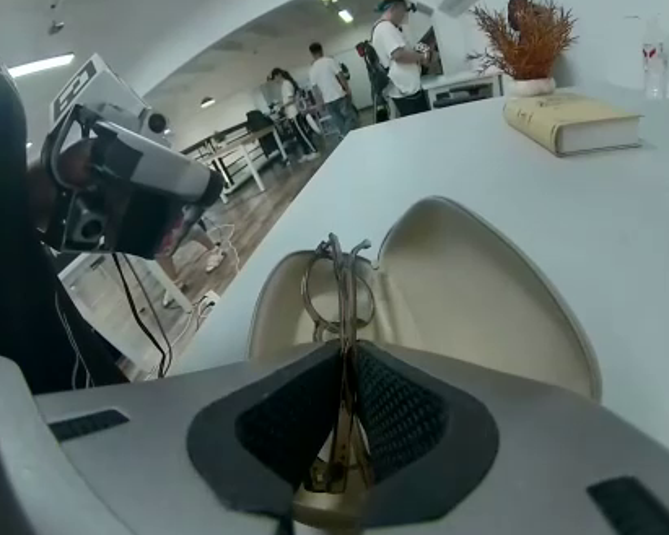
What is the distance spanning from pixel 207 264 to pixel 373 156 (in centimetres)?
229.7

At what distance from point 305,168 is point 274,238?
144.91 inches

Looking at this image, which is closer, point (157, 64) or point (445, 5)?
point (445, 5)

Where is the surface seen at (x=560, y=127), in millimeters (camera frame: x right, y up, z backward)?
(292, 169, -209)

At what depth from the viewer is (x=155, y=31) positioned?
210.4 cm

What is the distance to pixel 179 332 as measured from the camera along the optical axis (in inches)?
66.41

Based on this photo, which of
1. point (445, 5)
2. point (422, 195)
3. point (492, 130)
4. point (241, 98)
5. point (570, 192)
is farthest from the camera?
point (241, 98)

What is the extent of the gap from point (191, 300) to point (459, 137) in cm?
219.6

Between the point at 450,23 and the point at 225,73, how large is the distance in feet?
13.01

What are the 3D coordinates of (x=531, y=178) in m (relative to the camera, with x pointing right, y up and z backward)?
(0.230, 0.097, -0.223)

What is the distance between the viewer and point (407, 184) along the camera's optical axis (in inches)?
12.36

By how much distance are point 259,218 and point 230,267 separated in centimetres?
82.1

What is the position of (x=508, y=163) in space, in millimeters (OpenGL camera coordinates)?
(233, 133, -262)

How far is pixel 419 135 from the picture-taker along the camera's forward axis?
0.48 metres

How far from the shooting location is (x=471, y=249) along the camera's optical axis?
12.0 cm

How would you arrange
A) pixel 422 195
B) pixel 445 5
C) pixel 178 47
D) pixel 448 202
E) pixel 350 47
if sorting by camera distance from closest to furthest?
pixel 448 202 < pixel 422 195 < pixel 445 5 < pixel 178 47 < pixel 350 47

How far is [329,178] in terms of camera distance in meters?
0.45

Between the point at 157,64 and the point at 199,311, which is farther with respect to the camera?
the point at 157,64

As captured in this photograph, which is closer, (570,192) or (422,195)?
(570,192)

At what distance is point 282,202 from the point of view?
286.1 centimetres

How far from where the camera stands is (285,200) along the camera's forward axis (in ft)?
9.41

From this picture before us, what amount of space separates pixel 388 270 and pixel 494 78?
6.344 feet

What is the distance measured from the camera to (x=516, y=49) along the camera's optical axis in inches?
11.03
